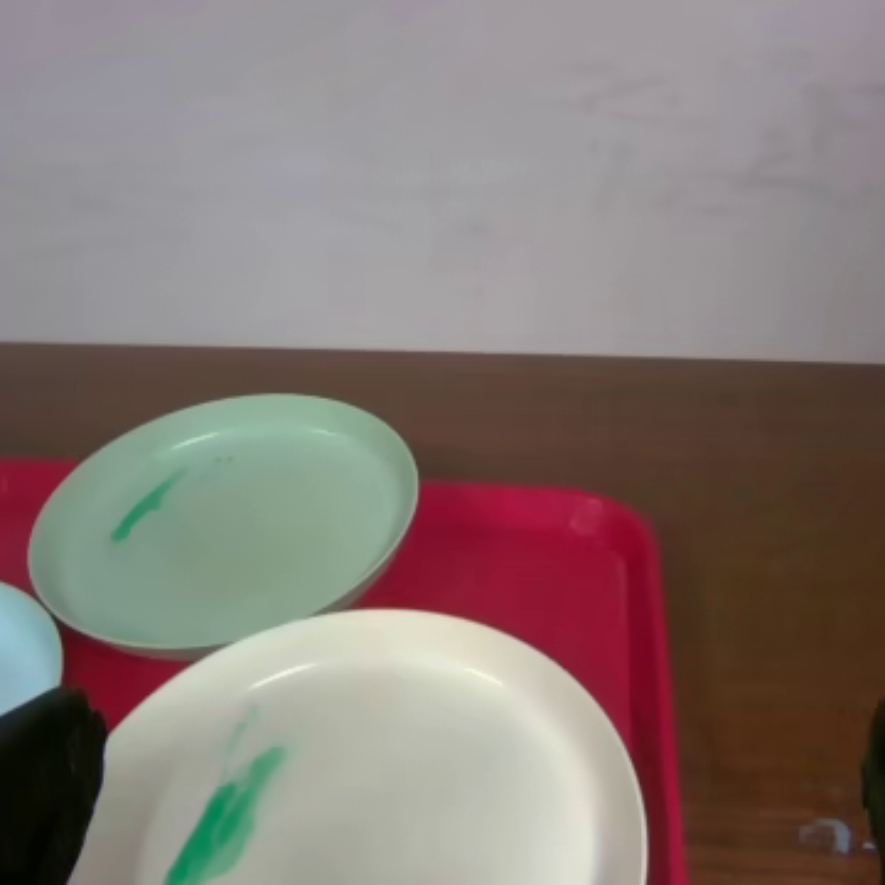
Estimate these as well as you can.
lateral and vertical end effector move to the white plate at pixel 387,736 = Left 1.4 inches / down 6.1 inches
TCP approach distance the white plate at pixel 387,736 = 6.1 inches
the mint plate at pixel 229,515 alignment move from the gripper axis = Left 5.2 inches / down 5.5 inches
